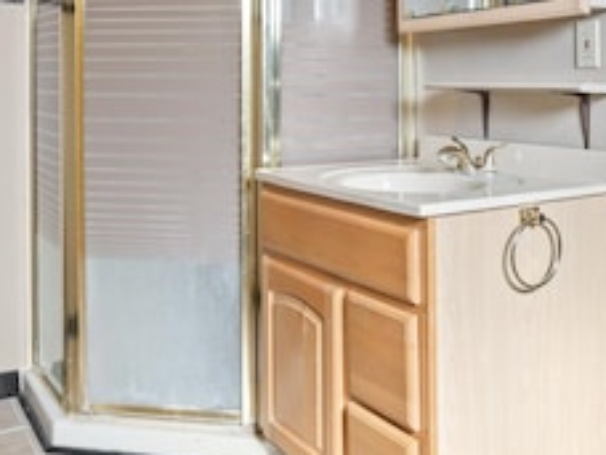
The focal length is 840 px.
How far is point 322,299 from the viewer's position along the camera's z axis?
2.12 metres

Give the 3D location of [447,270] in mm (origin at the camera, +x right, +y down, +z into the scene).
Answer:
(301, 86, 1742)

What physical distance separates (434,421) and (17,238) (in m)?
1.95

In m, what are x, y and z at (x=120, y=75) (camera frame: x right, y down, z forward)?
(-0.53, -0.46, 2.61)

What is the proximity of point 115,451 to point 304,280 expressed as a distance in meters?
0.88

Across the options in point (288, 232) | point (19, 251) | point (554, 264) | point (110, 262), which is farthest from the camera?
point (19, 251)

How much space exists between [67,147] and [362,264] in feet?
3.91

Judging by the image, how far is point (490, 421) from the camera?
1.83 m

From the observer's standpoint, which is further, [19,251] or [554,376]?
[19,251]

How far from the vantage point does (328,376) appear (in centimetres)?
213

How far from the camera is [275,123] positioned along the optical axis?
2527 mm

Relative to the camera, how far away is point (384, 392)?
191cm

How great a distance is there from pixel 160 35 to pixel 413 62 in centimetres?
78

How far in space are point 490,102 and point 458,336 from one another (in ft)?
2.82

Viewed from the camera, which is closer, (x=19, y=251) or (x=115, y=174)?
(x=115, y=174)

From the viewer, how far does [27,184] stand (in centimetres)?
320

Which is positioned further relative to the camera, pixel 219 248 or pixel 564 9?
pixel 219 248

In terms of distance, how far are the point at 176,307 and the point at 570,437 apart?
1.26m

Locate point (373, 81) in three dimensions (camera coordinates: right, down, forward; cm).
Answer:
(23, -47, 266)

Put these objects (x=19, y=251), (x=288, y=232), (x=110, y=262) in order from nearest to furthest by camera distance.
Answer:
1. (x=288, y=232)
2. (x=110, y=262)
3. (x=19, y=251)

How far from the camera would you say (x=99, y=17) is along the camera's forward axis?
103 inches

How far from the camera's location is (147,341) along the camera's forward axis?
2.74 m

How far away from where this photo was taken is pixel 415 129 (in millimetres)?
2701
